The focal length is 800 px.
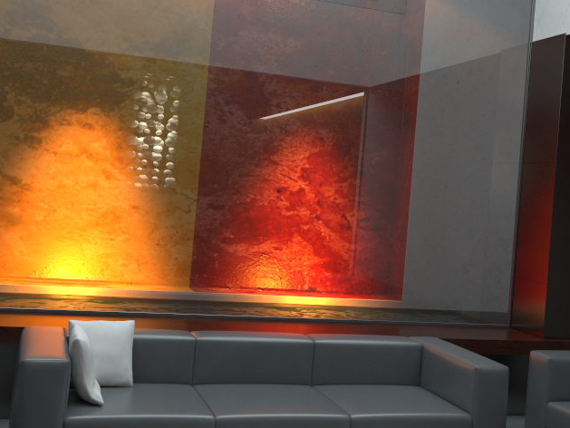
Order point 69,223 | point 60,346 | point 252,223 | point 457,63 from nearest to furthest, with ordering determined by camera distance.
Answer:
point 60,346 < point 69,223 < point 252,223 < point 457,63

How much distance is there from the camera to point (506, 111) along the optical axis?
21.9ft

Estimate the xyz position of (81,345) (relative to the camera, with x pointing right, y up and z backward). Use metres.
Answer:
(-1.04, -0.67, -4.15)

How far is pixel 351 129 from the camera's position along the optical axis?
20.5 feet

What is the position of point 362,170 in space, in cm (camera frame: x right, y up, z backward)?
(61, 34, -631)

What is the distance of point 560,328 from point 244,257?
2.56 meters

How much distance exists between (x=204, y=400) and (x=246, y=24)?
2.85 meters

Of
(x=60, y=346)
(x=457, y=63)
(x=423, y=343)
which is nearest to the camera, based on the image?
(x=60, y=346)

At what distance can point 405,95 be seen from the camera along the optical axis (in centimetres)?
639

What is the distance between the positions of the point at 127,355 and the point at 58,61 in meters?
2.21

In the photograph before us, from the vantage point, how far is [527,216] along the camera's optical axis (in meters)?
6.60

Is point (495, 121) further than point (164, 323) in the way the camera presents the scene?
Yes

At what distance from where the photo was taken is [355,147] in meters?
6.28

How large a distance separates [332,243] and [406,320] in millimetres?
898

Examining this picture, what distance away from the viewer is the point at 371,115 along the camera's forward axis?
6.31m

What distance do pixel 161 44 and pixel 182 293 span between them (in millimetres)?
1816

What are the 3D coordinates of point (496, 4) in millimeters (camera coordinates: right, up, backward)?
(1763, 1750, -6590)

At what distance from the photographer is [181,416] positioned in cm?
418

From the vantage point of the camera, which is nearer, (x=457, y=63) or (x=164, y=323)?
(x=164, y=323)

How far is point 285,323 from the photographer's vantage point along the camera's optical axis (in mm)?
6040

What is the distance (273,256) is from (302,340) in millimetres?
1160

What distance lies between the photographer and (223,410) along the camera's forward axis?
4.34 meters

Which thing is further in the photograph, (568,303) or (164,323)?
(568,303)
